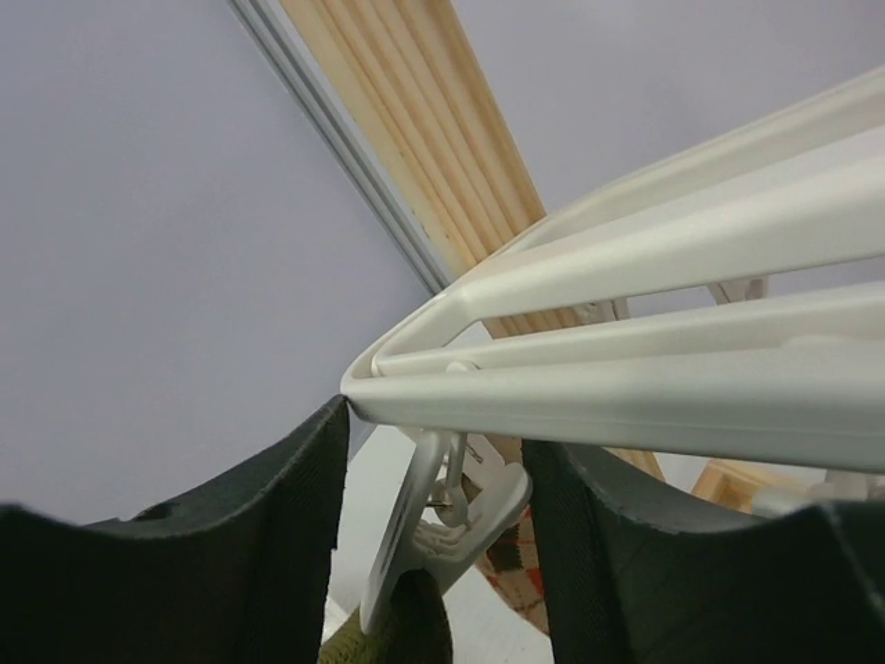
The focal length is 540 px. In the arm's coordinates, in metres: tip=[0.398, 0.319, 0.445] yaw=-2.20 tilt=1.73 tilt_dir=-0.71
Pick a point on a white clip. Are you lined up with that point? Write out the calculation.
White clip: pixel (412, 542)
Where the gripper would land, going straight down: (433, 408)
Gap right in the image ~ -0.011 m
Gap up in the image ~ -0.033 m
Image right, in the arm's axes = (cos(yaw), sin(yaw)) = (cos(-2.20), sin(-2.20)) = (-0.589, -0.808)
Image up, in the arm's axes = (-sin(yaw), cos(yaw)) = (0.808, -0.589)
Move = gap right * image right + gap up * image up = -0.011 * (-0.589, -0.808) + (-0.033) * (0.808, -0.589) = (-0.020, 0.028) m
Goal = tip + move = (0.398, 0.319) + (-0.020, 0.028) = (0.378, 0.347) m
Distance to move = sqrt((-0.020)**2 + 0.028**2) = 0.034 m
Lined up (within 0.02 m)? 0.034 >= 0.02, so no
